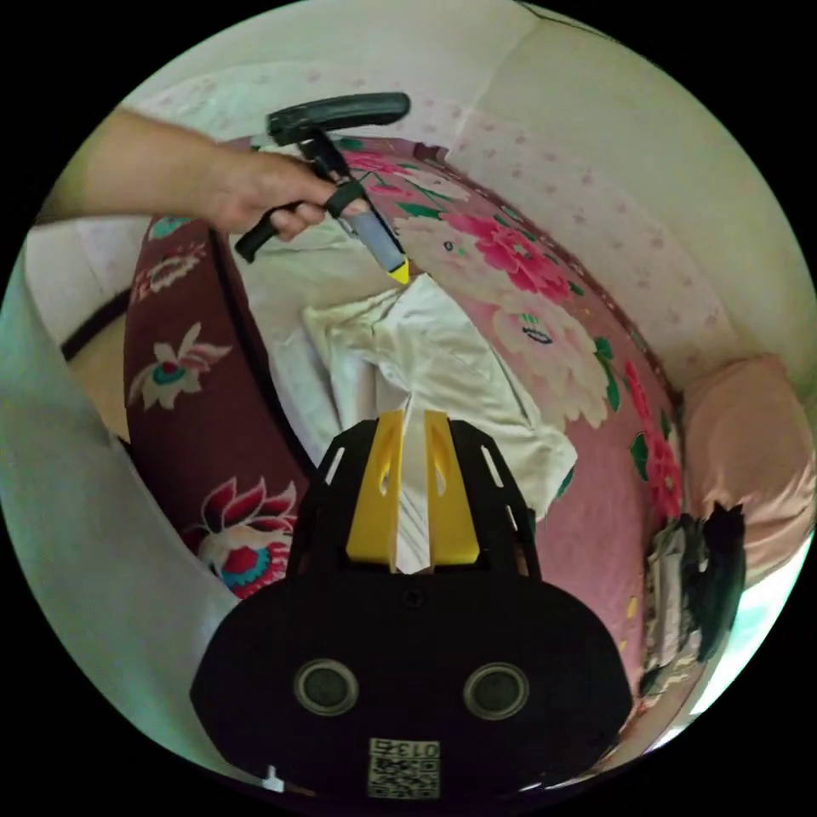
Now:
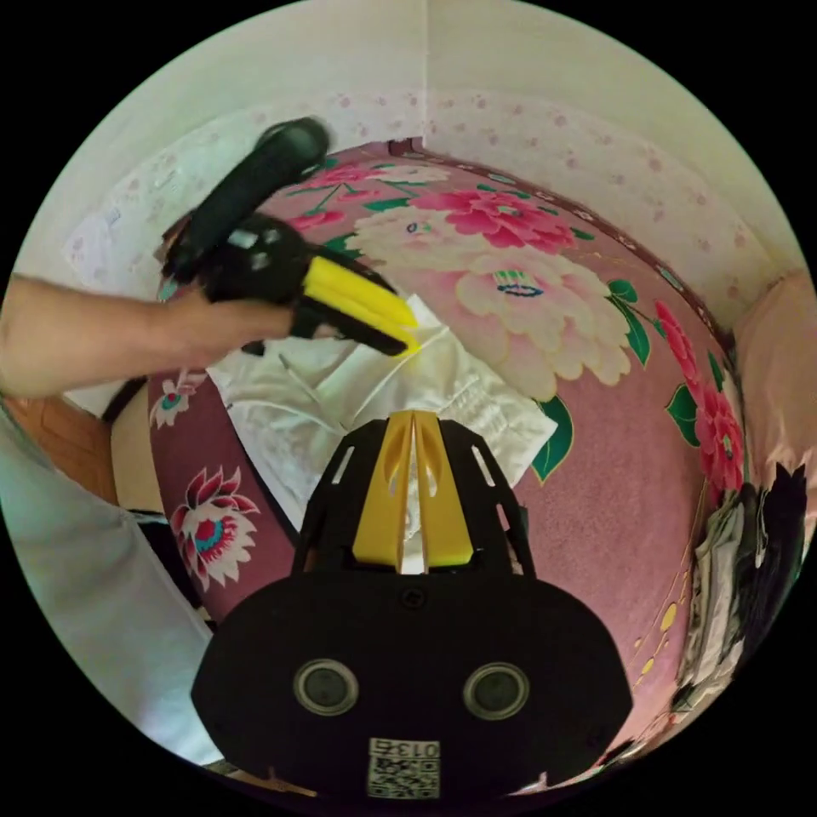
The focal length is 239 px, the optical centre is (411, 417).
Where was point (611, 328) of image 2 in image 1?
[596, 381]
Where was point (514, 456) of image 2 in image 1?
[546, 480]
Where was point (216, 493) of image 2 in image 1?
[255, 512]
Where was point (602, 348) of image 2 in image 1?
[590, 397]
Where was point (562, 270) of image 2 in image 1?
[564, 322]
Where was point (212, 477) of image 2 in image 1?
[247, 491]
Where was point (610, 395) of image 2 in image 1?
[595, 436]
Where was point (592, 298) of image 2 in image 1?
[584, 352]
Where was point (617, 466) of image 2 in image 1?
[598, 491]
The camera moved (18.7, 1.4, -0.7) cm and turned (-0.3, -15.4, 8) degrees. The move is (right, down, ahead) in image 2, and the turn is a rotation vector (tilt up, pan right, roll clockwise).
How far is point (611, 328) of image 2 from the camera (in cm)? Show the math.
Match in image 1: (596, 381)
Lens distortion: too large to triangulate
Depth ≈ 42.0 cm
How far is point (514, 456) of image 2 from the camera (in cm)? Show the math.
Match in image 1: (546, 480)
Lens distortion: too large to triangulate
Depth ≈ 28.2 cm
